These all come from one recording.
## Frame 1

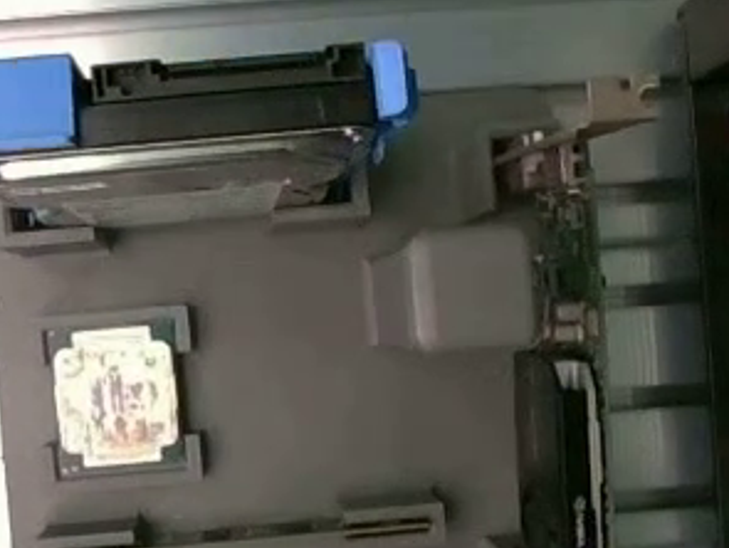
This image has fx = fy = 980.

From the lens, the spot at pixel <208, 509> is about 35.4 cm away.
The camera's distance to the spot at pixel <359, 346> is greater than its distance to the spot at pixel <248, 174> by 12.2 cm.
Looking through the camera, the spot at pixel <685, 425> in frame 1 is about 38.5 cm away.
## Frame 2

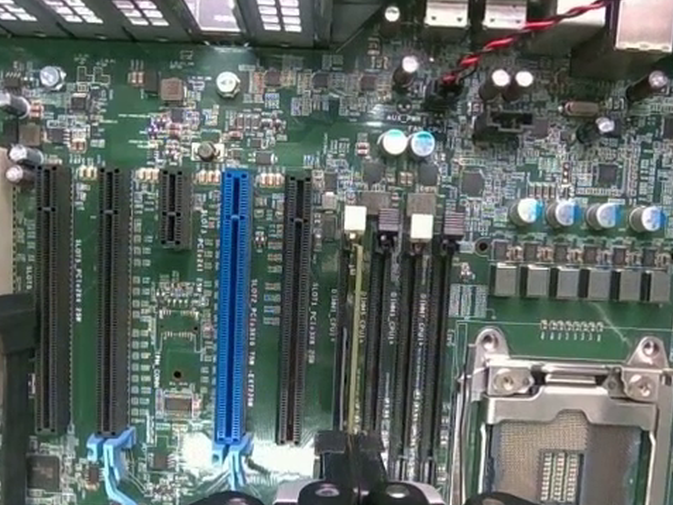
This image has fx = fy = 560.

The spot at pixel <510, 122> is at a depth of 18.2 cm.
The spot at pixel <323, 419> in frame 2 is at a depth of 19.0 cm.
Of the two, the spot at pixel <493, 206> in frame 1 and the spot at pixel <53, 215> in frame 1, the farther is the spot at pixel <493, 206> in frame 1.
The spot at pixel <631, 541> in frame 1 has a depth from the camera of 38.2 cm.
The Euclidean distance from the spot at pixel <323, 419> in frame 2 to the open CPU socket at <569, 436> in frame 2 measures 8.5 cm.
